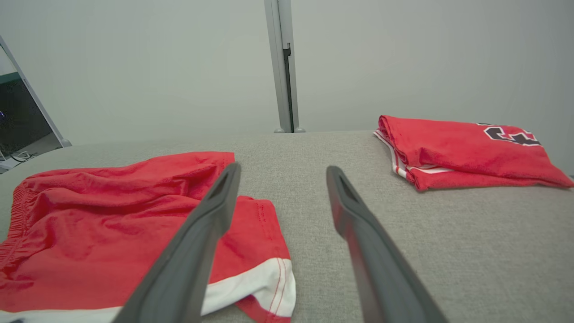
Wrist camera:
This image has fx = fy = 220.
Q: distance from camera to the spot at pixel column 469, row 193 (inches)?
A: 9.7
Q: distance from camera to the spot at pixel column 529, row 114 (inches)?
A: 23.7
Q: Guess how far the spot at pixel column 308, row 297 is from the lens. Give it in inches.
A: 6.8
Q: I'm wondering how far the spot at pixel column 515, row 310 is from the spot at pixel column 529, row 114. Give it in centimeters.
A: 74.6
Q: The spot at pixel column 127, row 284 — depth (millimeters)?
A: 194
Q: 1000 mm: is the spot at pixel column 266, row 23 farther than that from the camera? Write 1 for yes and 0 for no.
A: 0
